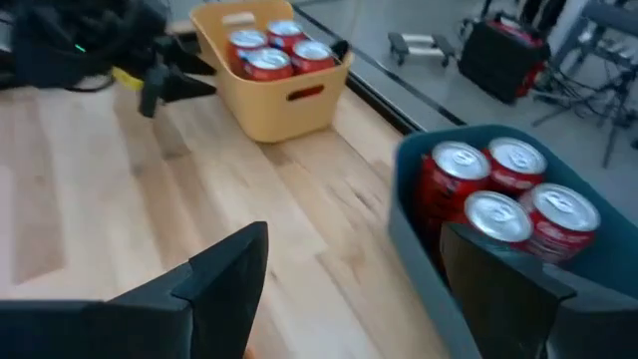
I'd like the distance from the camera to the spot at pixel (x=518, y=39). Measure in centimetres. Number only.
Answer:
212.5
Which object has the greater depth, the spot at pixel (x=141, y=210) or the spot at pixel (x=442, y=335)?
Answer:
spot at pixel (x=141, y=210)
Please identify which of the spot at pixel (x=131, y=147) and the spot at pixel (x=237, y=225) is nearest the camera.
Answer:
spot at pixel (x=237, y=225)
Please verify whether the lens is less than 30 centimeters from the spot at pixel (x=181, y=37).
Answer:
No.
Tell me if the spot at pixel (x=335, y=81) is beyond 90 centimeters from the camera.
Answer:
No.
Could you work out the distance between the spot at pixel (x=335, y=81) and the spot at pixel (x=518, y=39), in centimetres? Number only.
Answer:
224.1
